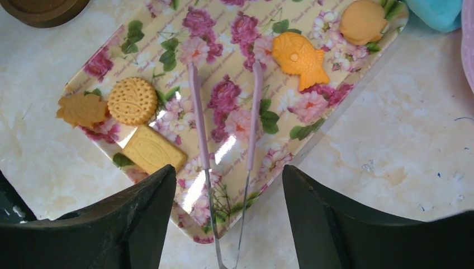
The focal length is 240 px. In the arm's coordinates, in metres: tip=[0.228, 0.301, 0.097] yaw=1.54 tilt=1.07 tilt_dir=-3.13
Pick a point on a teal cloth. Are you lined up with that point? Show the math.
Teal cloth: pixel (438, 12)
Spot straight below the gripper: (238, 174)
Gap right in the image ≈ 0.176 m
Gap up in the image ≈ 0.137 m
Image right, in the arm's axes = (cos(yaw), sin(yaw)) = (cos(1.54), sin(1.54)) = (0.031, 1.000)
Image up, in the arm's axes = (-sin(yaw), cos(yaw)) = (-1.000, 0.031)
Move = gap right · image right + gap up · image up = 0.176 · (0.031, 1.000) + 0.137 · (-1.000, 0.031) = (-0.132, 0.180) m
Target = tip + move = (0.228, 0.301) + (-0.132, 0.180) = (0.096, 0.481) m
Distance to move = √((-0.132)² + 0.180²) = 0.223 m
Lined up (within 0.02 m)? 0.223 ≥ 0.02, so no
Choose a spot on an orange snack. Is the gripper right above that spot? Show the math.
Orange snack: pixel (297, 56)
Spot straight below the gripper: (238, 174)
Gap right in the image ≈ 0.055 m
Gap up in the image ≈ 0.106 m
Image right, in the arm's axes = (cos(yaw), sin(yaw)) = (cos(1.54), sin(1.54)) = (0.031, 1.000)
Image up, in the arm's axes = (-sin(yaw), cos(yaw)) = (-1.000, 0.031)
Move = gap right · image right + gap up · image up = 0.055 · (0.031, 1.000) + 0.106 · (-1.000, 0.031) = (-0.104, 0.058) m
Target = tip + move = (0.228, 0.301) + (-0.104, 0.058) = (0.124, 0.359) m
Distance to move = √((-0.104)² + 0.058²) = 0.119 m
Lined up (within 0.02 m)? 0.119 ≥ 0.02, so no
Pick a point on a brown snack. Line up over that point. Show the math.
Brown snack: pixel (132, 103)
Spot straight below the gripper: (238, 174)
Gap right in the image ≈ -0.101 m
Gap up in the image ≈ 0.067 m
Image right, in the arm's axes = (cos(yaw), sin(yaw)) = (cos(1.54), sin(1.54)) = (0.031, 1.000)
Image up, in the arm's axes = (-sin(yaw), cos(yaw)) = (-1.000, 0.031)
Move = gap right · image right + gap up · image up = -0.101 · (0.031, 1.000) + 0.067 · (-1.000, 0.031) = (-0.070, -0.099) m
Target = tip + move = (0.228, 0.301) + (-0.070, -0.099) = (0.158, 0.202) m
Distance to move = √((-0.070)² + (-0.099)²) = 0.121 m
Lined up already (within 0.02 m)? 0.121 ≥ 0.02, so no
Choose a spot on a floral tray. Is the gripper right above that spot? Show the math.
Floral tray: pixel (216, 33)
Spot straight below the gripper: (238, 174)
Gap right in the image ≈ -0.021 m
Gap up in the image ≈ 0.141 m
Image right, in the arm's axes = (cos(yaw), sin(yaw)) = (cos(1.54), sin(1.54)) = (0.031, 1.000)
Image up, in the arm's axes = (-sin(yaw), cos(yaw)) = (-1.000, 0.031)
Move = gap right · image right + gap up · image up = -0.021 · (0.031, 1.000) + 0.141 · (-1.000, 0.031) = (-0.142, -0.017) m
Target = tip + move = (0.228, 0.301) + (-0.142, -0.017) = (0.086, 0.284) m
Distance to move = √((-0.142)² + (-0.017)²) = 0.143 m
Lined up (within 0.02 m)? 0.143 ≥ 0.02, so no
